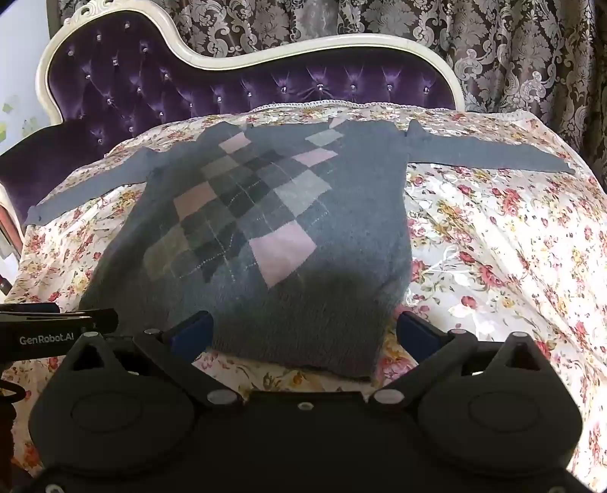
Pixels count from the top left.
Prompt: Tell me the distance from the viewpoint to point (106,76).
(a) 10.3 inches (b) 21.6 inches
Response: (b)

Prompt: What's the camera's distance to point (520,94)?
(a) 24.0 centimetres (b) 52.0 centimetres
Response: (b)

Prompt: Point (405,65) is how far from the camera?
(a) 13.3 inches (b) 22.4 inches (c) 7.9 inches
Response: (b)

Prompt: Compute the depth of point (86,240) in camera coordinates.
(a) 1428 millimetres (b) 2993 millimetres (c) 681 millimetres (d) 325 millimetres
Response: (d)

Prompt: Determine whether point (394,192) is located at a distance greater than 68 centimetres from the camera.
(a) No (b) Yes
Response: (a)

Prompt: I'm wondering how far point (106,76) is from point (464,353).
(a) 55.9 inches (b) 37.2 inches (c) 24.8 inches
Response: (b)

